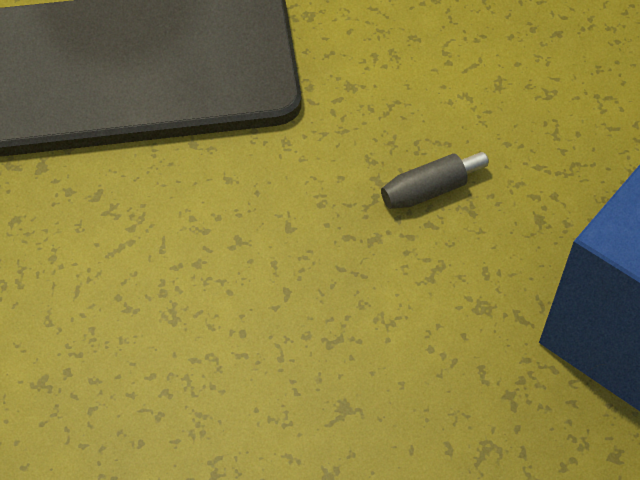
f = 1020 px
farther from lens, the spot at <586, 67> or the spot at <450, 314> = spot at <586, 67>
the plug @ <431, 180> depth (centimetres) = 35
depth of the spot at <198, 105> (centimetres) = 37
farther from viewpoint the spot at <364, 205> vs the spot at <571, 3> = spot at <571, 3>
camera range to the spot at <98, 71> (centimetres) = 38
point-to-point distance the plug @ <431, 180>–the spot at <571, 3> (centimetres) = 12
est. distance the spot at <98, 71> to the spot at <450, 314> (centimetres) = 16
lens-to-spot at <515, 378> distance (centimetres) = 32
